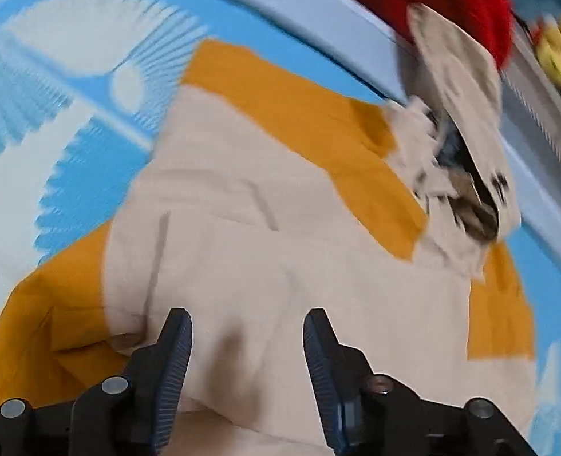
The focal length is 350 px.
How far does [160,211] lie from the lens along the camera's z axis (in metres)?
0.196

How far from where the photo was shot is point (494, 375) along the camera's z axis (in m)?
0.358

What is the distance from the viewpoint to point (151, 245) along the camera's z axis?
188 millimetres

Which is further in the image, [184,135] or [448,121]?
[448,121]

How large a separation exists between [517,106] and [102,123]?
42.89 inches

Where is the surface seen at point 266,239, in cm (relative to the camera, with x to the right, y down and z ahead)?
(-0.9, 0.8, 23.4)

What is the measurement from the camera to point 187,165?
0.709 feet

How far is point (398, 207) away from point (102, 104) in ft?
0.869

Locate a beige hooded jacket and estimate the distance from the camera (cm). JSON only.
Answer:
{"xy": [279, 251], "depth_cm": 23.9}

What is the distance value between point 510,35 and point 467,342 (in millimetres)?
461

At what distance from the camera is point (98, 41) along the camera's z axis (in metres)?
0.242

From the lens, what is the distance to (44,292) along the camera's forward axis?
6.41 inches

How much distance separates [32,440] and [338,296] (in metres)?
0.227

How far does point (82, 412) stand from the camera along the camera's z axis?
0.203 feet

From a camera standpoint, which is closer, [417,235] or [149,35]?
[149,35]

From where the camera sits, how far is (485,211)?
37.7 cm

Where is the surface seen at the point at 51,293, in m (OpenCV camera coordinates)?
(-0.126, 0.037, 0.164)

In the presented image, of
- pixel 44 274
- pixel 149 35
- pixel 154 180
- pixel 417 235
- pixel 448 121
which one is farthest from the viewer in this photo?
pixel 448 121
